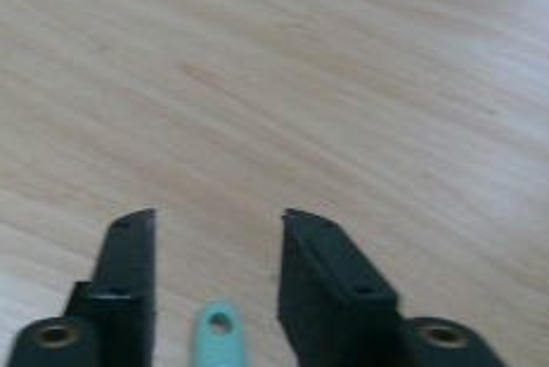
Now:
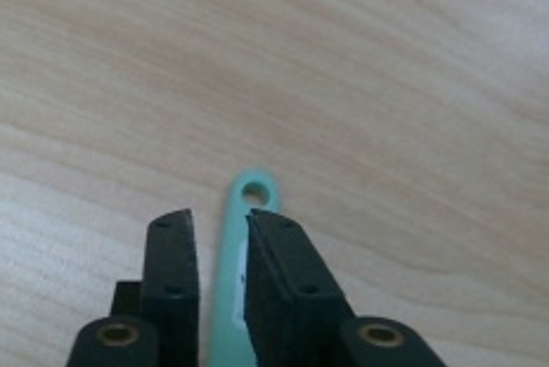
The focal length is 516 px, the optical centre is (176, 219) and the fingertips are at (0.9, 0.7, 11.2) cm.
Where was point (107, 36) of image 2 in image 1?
[170, 186]
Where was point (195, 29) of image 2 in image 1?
[244, 186]
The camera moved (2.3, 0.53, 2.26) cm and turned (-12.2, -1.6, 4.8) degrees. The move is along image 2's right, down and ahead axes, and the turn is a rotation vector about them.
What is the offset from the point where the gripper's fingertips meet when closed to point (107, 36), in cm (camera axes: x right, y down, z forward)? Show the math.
Match in image 1: (170, 186)
Lens distortion: small
Without the rotation = (170, 186) rotated by (12.2, 1.6, -4.8) degrees = (177, 73)
Disparity in x = 177 − 107 = 70 px
Pixels from centre = 177 − 176 = 1 px
Depth = (focal length × move right − pixels from centre × move ahead) / disparity = (516 × 2.3 − 1 × 2.26) / 70 = (1186.8 − 2.26) / 70 = 1184.54 / 70 = 16.9 cm
Right of the camera = (x − centre x) × depth / focal length = (107 − 176) × 16.9 / 516 = -2.3 cm
Down from the camera = (y − centre y) × depth / focal length = (36 − 219) × 16.9 / 516 = -6.0 cm
Offset = (right, down, depth) − fingertips = (-2.3, -6.0, 16.9) − (0.9, 0.7, 11.2) = (-3.2, -6.7, 5.7) cm
Is that point where the fingertips would close? no
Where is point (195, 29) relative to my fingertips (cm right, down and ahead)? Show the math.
Match in image 1: (244, 186)
Lens distortion: small
Without the rotation = (244, 186) rotated by (12.2, 1.6, -4.8) degrees = (254, 66)
Disparity in x = 254 − 195 = 59 px
Pixels from centre = 254 − 176 = 78 px
Depth = (focal length × move right − pixels from centre × move ahead) / disparity = (516 × 2.3 − 78 × 2.26) / 59 = (1186.8 − 176.28) / 59 = 1010.52 / 59 = 17.1 cm
Right of the camera = (x − centre x) × depth / focal length = (195 − 176) × 17.1 / 516 = 0.6 cm
Down from the camera = (y − centre y) × depth / focal length = (29 − 219) × 17.1 / 516 = -6.3 cm
Offset = (right, down, depth) − fingertips = (0.6, -6.3, 17.1) − (0.9, 0.7, 11.2) = (-0.3, -7.0, 5.9) cm
Is that point where the fingertips would close? no
